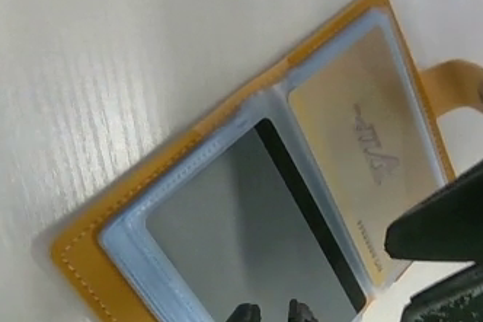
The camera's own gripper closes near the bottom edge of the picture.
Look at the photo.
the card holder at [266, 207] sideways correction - 0.002 meters to the left
